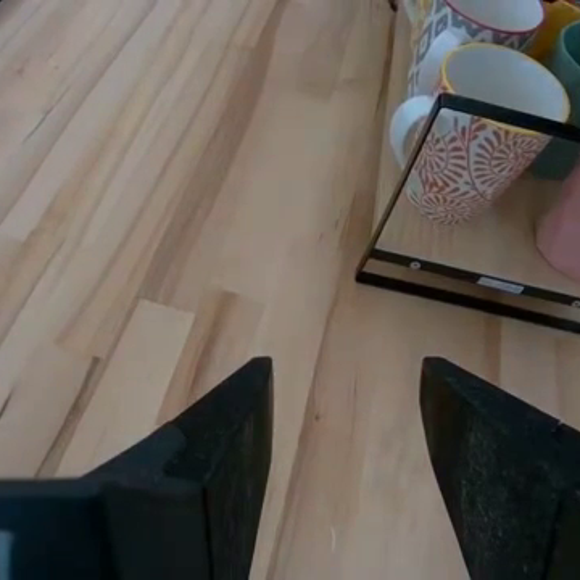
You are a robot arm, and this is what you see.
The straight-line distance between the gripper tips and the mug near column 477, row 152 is 10.3 in.
